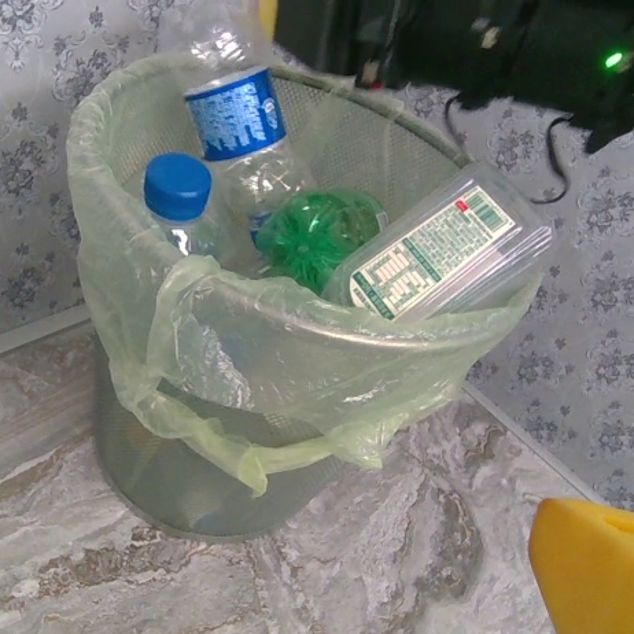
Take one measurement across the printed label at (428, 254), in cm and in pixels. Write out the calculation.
Actual size ≈ 2.7 cm
Edge pixels: (411, 231), (445, 278)
Apparent size = √((445 - 411)² + (278 - 231)²) = 58 px
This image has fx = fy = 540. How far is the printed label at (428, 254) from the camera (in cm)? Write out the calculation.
Depth = focal length × actual size / apparent size = 540 × 2.7 / 58 = 25.1 cm
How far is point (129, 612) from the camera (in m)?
0.381
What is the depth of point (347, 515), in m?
0.482
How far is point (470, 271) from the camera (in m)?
0.247
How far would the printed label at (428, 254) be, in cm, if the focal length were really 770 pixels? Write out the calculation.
Depth = focal length × actual size / apparent size = 770 × 2.7 / 58 = 35.8 cm
